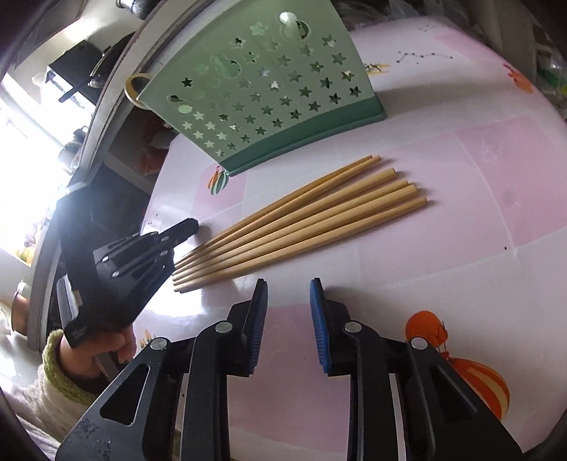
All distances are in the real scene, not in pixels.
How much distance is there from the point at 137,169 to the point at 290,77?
3.148 ft

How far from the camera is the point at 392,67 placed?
18.0 cm

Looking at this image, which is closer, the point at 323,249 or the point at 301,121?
the point at 323,249

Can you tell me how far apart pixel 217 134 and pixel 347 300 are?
7.29 inches

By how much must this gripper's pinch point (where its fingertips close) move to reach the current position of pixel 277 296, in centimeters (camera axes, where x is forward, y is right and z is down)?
(1.1, -0.9, 0.6)

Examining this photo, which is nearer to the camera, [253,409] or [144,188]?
[253,409]

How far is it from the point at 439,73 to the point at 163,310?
0.398 meters

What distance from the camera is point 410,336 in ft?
0.289

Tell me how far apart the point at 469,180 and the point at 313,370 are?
0.490 ft

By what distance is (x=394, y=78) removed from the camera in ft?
0.560

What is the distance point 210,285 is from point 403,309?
0.154m

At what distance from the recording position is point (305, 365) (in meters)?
0.110

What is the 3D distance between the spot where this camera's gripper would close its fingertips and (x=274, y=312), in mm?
21

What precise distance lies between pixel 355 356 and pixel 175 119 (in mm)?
226

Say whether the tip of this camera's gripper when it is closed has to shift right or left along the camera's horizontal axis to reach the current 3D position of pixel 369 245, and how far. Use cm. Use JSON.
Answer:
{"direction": "right", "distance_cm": 4.6}

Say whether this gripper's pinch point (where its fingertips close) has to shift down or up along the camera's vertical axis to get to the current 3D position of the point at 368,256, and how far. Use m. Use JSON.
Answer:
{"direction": "up", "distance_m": 0.023}

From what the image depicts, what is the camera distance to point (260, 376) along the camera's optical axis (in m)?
0.119

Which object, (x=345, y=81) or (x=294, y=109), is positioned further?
(x=294, y=109)

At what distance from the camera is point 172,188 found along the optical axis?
336 millimetres

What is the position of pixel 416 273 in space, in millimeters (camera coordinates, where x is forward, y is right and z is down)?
(100, 68, 22)

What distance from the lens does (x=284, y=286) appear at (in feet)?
0.464

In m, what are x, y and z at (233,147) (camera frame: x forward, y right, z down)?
(0.206, -0.057, -0.087)

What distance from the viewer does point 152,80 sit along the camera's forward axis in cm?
12.3

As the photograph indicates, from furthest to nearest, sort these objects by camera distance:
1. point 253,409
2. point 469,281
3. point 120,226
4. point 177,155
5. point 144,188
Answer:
point 120,226, point 144,188, point 177,155, point 253,409, point 469,281

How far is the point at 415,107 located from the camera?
0.143 meters

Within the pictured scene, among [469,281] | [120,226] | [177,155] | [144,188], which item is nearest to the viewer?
[469,281]

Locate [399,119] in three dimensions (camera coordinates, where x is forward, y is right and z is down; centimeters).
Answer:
(14.8, 9.2, -9.5)
